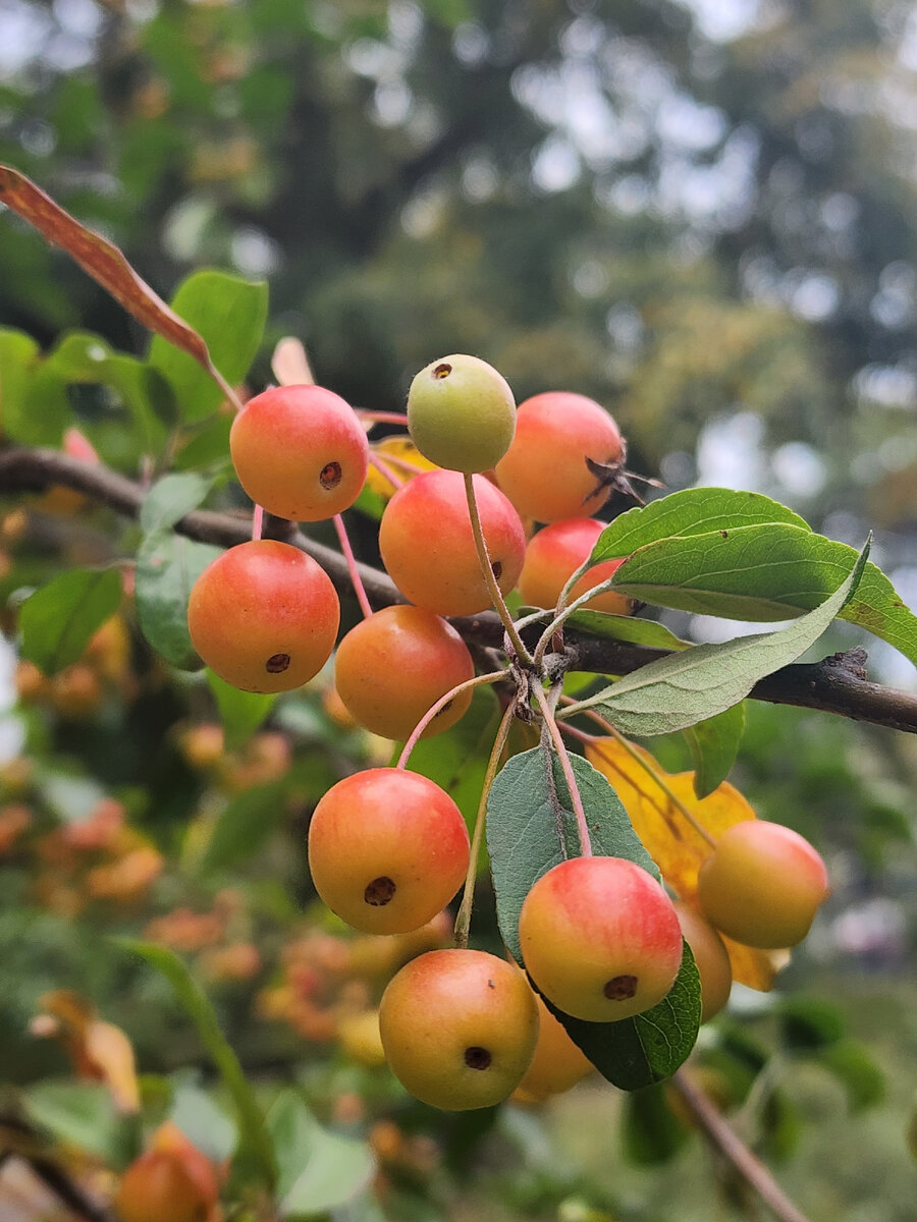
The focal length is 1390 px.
If I'm looking through this camera, how far away is the crab apple at (600,937), in cm?
15.5
For this image, determine the depth of the cluster of crab apples at (415,690). Measure in cm.
18.9
Is the yellow leaf at (681,836) or the narrow green leaf at (709,672) the nearer one?
narrow green leaf
How far off is the green unripe fruit from whoever took this picture, in cm?
17.1
